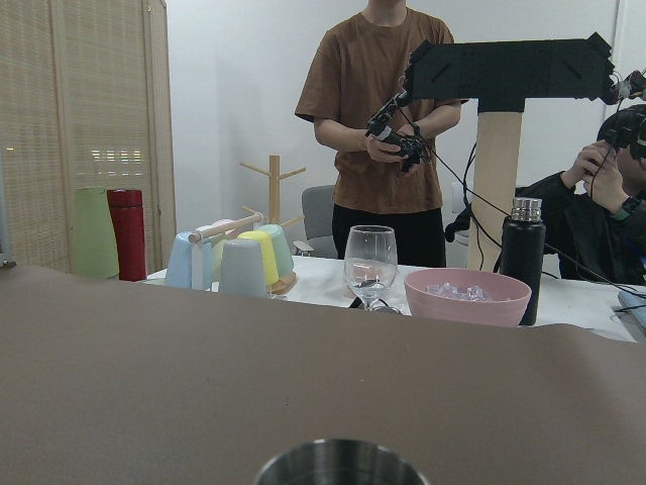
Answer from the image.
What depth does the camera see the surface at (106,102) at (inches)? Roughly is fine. 65in.
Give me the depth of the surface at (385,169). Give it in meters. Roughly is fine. 1.52m.
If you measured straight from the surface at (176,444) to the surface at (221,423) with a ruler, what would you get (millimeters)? 36mm.
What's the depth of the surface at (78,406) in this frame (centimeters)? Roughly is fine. 37cm.
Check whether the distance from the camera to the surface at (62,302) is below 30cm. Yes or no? No.
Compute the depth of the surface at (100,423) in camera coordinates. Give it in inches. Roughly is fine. 14in.
